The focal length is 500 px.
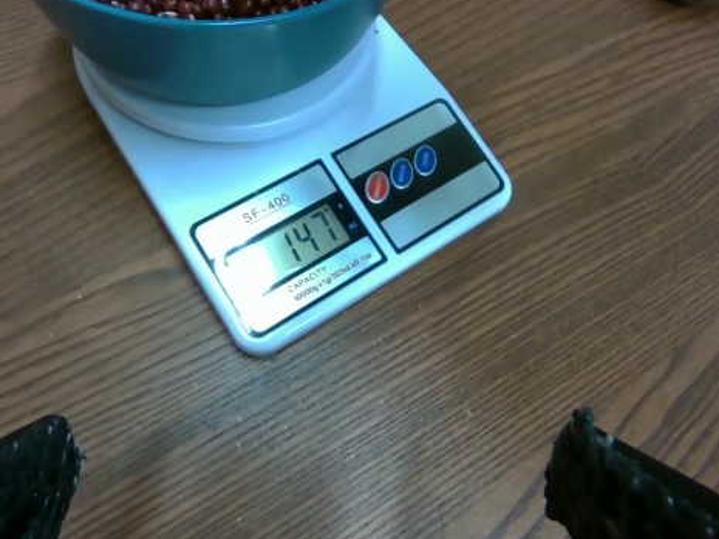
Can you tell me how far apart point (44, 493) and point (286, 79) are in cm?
15.6

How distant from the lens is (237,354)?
0.21 meters

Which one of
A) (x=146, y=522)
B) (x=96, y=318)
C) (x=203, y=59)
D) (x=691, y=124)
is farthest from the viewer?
(x=691, y=124)

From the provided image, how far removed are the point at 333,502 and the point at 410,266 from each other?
0.10m

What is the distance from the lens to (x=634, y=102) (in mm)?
303

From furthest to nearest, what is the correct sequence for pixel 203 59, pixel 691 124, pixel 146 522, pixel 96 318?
pixel 691 124 > pixel 96 318 > pixel 146 522 > pixel 203 59

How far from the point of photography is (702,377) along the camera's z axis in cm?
24.5

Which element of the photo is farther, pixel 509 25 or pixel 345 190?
pixel 509 25

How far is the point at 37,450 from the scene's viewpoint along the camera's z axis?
0.260ft

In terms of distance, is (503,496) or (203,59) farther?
(503,496)

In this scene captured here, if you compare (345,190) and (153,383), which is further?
(345,190)

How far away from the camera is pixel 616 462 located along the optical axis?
3.18 inches

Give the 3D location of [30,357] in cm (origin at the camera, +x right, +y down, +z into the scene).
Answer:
(-13.7, 3.7, 19.8)

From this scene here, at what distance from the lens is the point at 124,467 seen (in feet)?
0.62

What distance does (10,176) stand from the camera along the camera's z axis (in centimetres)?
22.4

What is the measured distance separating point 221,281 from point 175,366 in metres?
0.04

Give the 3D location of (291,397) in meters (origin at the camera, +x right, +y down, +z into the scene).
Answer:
(-0.029, 0.054, 0.211)

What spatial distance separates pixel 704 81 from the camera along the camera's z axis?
1.047 feet

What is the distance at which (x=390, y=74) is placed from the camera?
0.25 m

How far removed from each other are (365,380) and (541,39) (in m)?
0.23

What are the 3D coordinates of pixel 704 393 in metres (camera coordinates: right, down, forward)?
(0.159, 0.057, 0.242)

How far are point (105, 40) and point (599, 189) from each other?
0.798ft

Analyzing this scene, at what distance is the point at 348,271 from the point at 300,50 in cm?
9.1
